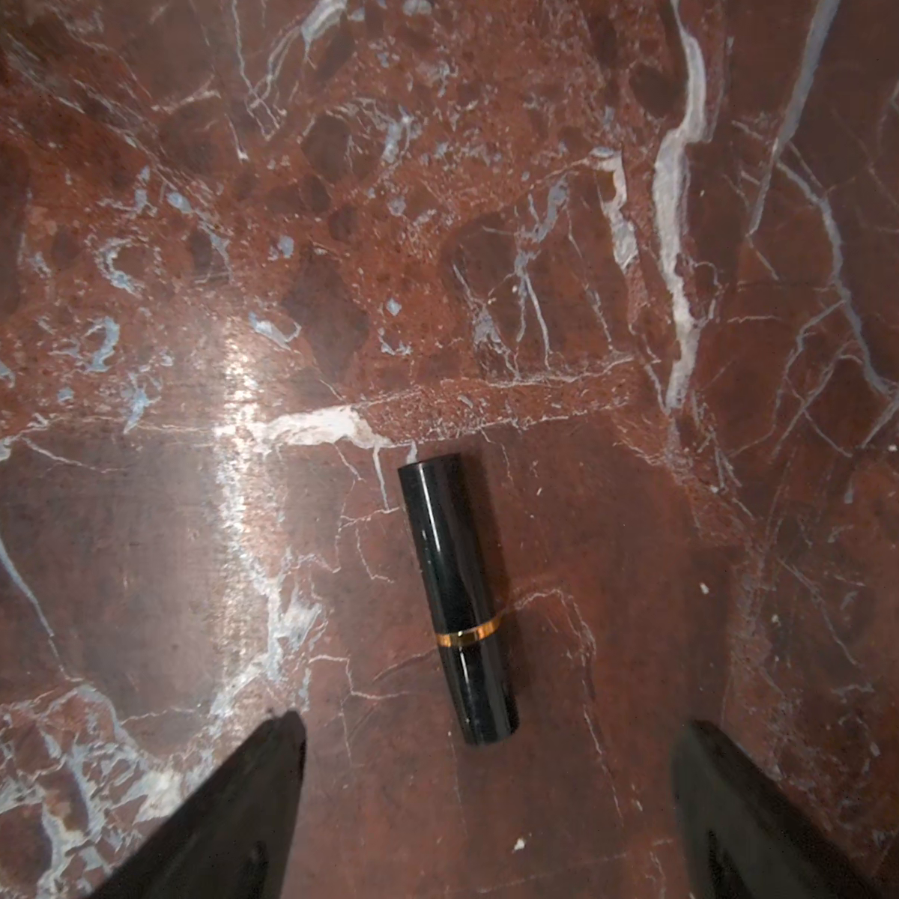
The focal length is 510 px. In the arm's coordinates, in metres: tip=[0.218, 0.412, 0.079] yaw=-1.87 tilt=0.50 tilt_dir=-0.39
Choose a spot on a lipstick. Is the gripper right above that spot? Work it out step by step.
Lipstick: pixel (456, 601)
Spot straight below the gripper: (477, 651)
Error right in the image ≈ -0.006 m
Error up in the image ≈ 0.014 m
Image right, in the arm's axes = (cos(yaw), sin(yaw)) = (cos(-1.87), sin(-1.87)) = (-0.295, -0.956)
Image up, in the arm's axes = (-sin(yaw), cos(yaw)) = (0.956, -0.295)
Move = error right · image right + error up · image up = -0.006 · (-0.295, -0.956) + 0.014 · (0.956, -0.295) = (0.015, 0.002) m
Target = tip + move = (0.218, 0.412) + (0.015, 0.002) = (0.233, 0.414) m
Length of the move = √(0.015² + 0.002²) = 0.015 m
Lined up (within 0.02 m)? 0.015 < 0.02, so yes
